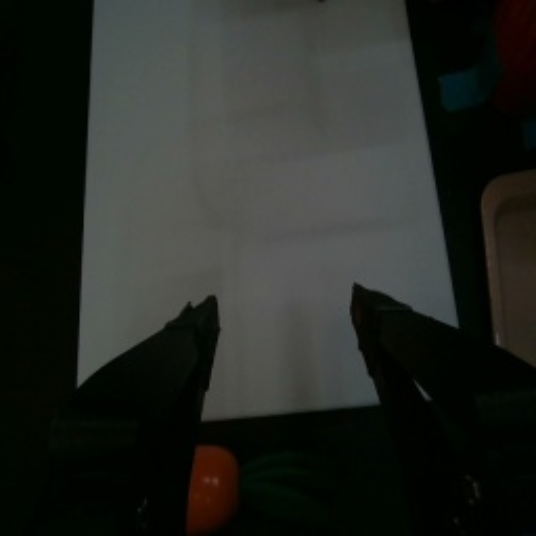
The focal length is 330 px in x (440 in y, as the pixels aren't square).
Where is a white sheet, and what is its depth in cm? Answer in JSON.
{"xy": [252, 189], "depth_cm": 24.3}
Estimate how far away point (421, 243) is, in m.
0.219
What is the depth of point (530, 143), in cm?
22.2
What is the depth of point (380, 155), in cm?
23.4
